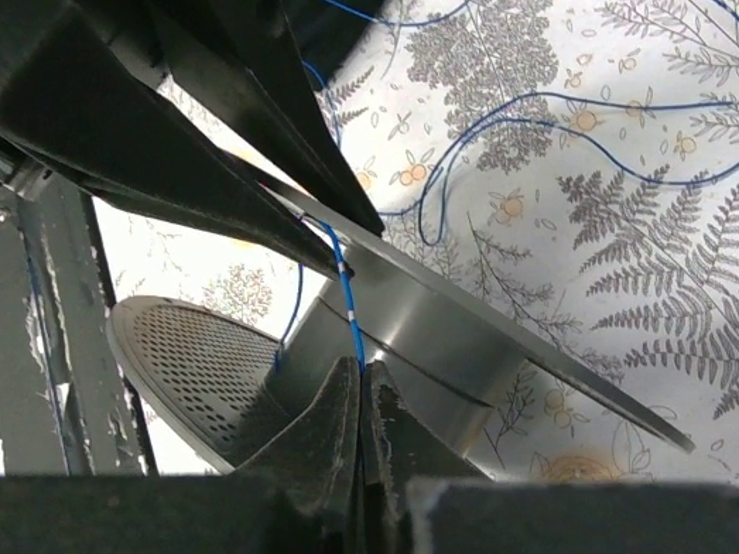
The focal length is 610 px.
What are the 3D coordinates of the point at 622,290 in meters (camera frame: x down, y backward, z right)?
(0.007, -0.306, 0.127)

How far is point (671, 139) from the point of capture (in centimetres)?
31.4

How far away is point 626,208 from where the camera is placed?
1.032 feet

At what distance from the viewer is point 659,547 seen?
3.1 cm

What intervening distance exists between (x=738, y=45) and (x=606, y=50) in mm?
63

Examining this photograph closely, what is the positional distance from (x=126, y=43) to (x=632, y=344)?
0.257 meters

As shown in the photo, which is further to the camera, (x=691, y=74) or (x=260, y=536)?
(x=691, y=74)

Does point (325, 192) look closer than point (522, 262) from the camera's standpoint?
Yes

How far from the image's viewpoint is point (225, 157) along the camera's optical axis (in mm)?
142

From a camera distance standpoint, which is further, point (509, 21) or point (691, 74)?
point (509, 21)

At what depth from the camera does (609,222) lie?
316mm

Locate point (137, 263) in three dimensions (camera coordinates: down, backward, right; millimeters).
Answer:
(-9, -431, -164)

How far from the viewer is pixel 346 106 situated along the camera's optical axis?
394 mm

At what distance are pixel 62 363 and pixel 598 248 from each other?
1.206ft

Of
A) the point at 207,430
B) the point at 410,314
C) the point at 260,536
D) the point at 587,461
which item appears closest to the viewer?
the point at 260,536

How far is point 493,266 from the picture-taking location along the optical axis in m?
0.334

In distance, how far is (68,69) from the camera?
98mm

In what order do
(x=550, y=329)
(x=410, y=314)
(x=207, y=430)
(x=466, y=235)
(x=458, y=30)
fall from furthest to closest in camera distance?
(x=458, y=30) → (x=466, y=235) → (x=550, y=329) → (x=410, y=314) → (x=207, y=430)

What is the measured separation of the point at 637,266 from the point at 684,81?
10.1 centimetres

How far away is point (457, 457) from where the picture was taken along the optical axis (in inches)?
3.42

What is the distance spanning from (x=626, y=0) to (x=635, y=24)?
0.016m

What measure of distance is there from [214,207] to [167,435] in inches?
11.48

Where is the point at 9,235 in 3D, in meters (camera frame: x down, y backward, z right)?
(-0.033, -0.484, -0.288)
